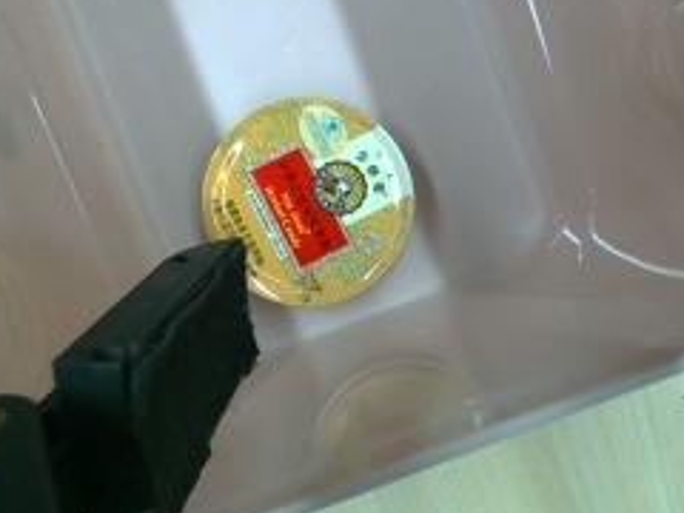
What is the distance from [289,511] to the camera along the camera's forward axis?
11.4cm

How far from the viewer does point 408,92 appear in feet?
0.74

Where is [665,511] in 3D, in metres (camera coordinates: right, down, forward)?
(0.131, 0.104, 0.238)

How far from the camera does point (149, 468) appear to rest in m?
0.07

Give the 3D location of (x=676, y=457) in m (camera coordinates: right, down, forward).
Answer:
(0.135, 0.081, 0.236)

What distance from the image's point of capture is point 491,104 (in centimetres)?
22.4

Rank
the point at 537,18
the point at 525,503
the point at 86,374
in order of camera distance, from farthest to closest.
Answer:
the point at 525,503, the point at 537,18, the point at 86,374

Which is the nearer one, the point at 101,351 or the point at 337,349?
the point at 101,351

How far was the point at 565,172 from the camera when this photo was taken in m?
0.22

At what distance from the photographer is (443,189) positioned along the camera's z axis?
0.751 ft

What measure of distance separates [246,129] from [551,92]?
11.1 cm

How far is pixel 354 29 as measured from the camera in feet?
0.74

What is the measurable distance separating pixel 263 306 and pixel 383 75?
0.316ft

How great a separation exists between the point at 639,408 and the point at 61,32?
10.20 inches

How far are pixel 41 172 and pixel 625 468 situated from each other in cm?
24.9

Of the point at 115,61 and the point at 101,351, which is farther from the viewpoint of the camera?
the point at 115,61

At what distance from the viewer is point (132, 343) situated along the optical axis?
0.235 ft

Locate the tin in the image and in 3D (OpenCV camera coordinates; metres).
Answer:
[309, 200], at (-0.010, -0.019, 0.209)
